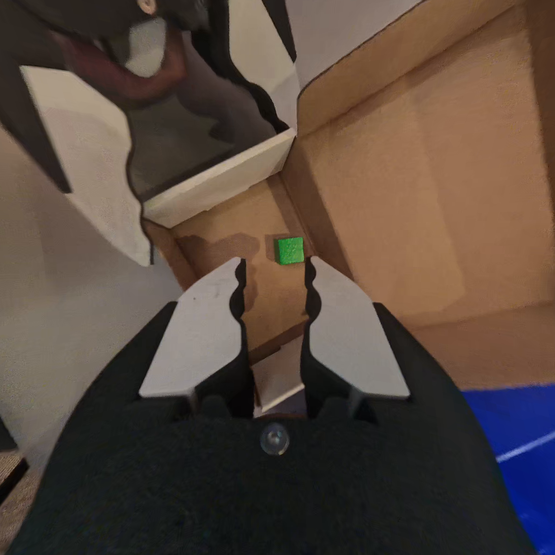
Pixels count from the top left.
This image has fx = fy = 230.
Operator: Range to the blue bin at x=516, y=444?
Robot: 17 cm
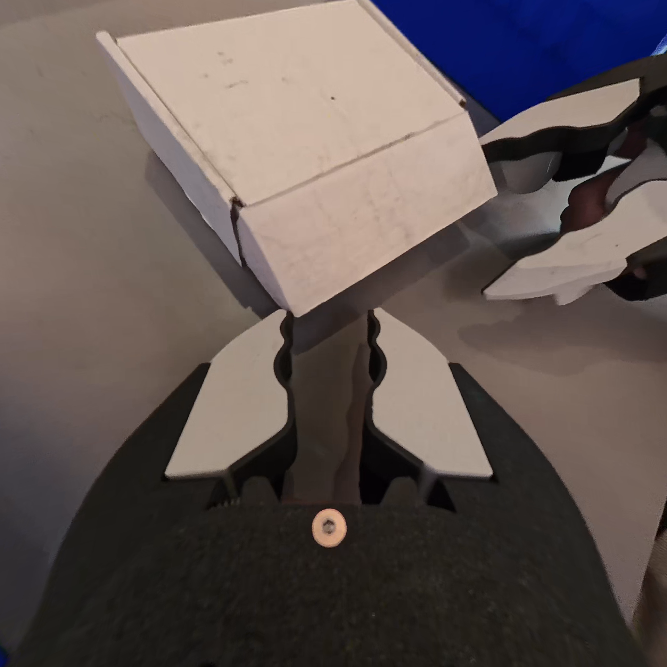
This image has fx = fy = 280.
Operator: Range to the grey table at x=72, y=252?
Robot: 15 cm
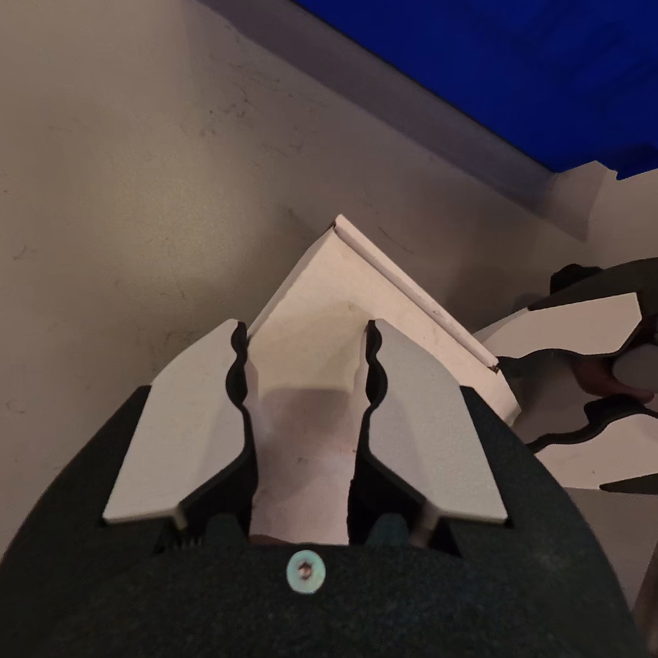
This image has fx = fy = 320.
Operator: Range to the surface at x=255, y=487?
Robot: 7 cm
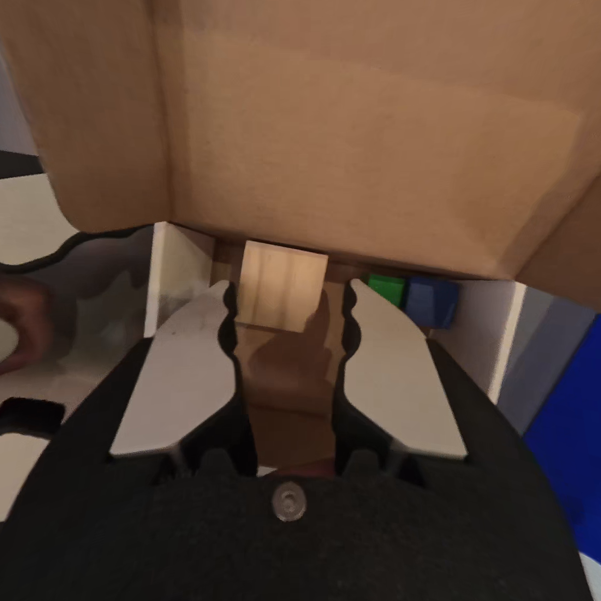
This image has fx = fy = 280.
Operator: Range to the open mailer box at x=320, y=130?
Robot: 9 cm
